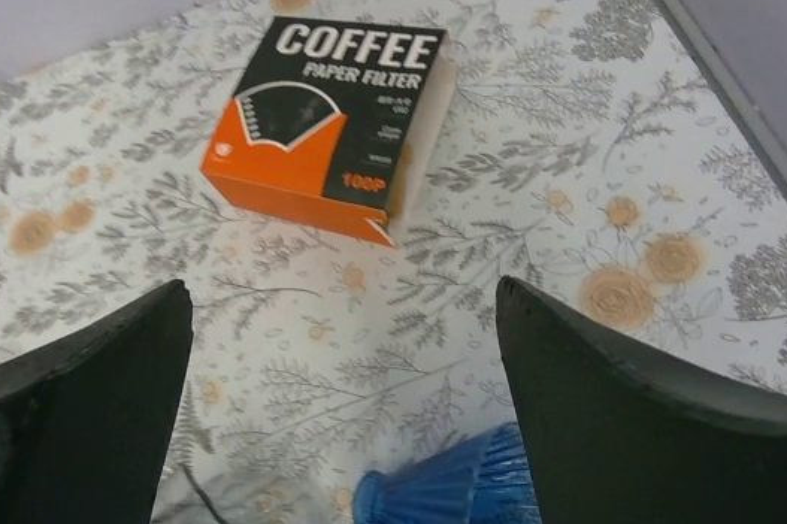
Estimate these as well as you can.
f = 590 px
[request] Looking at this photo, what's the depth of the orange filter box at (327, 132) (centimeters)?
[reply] 35.8 centimeters.
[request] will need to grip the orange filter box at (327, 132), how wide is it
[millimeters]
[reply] 137 millimeters.
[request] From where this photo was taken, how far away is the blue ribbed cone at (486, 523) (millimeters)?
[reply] 304 millimeters.
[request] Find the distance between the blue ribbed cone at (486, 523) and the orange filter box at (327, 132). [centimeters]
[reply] 23.5 centimeters.
